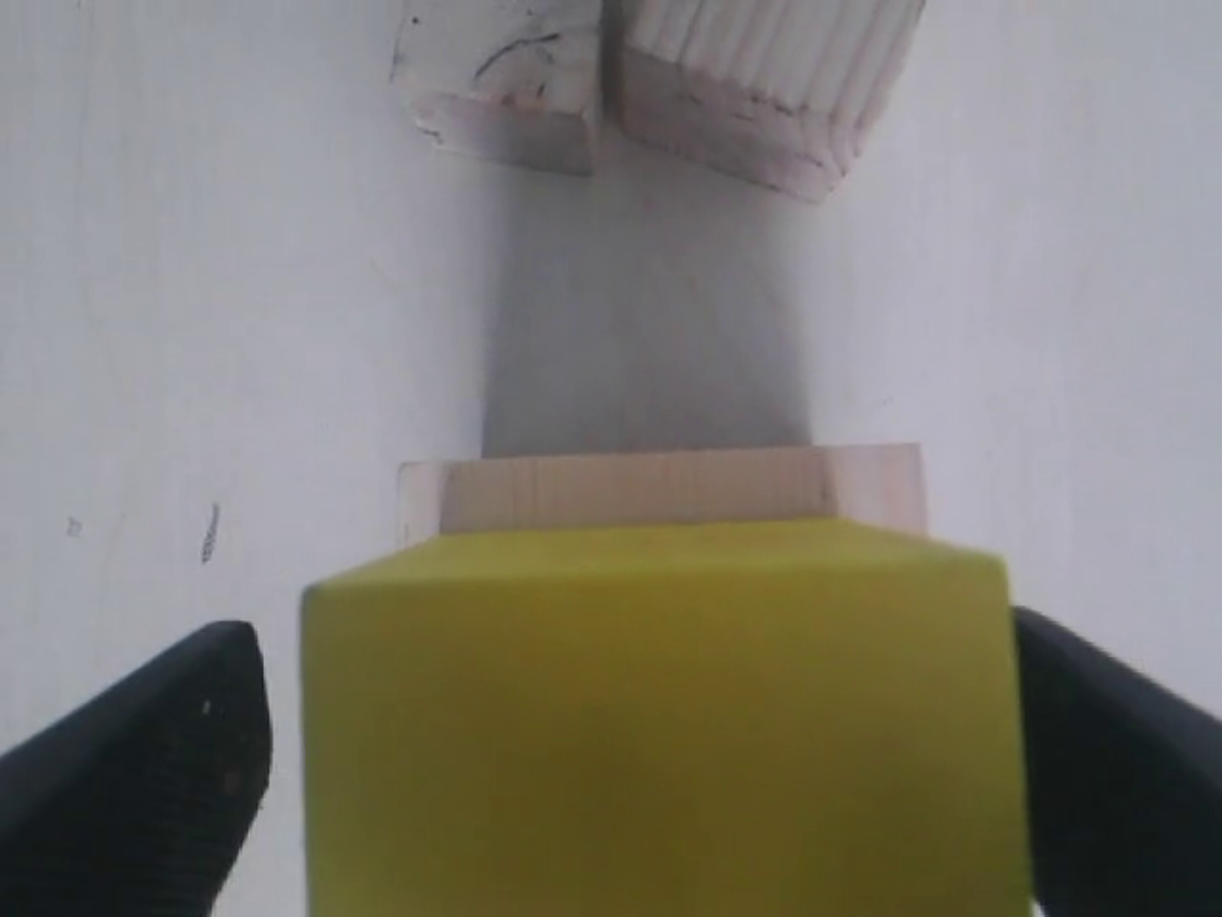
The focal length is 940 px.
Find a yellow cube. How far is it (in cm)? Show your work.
Position in the image: (757, 717)
Opposite edges: (304, 718), (1018, 718)
Span in the image = 1018 - 304 = 714 px
Physical span ≈ 5.9 cm
Distance = focal length · physical span / span in the image = 940 · 5.9 / 714 = 7.8 cm
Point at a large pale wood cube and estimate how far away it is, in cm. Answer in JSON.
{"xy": [766, 90], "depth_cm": 17.5}
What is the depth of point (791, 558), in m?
0.08
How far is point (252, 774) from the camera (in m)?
0.11
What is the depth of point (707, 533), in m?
0.12
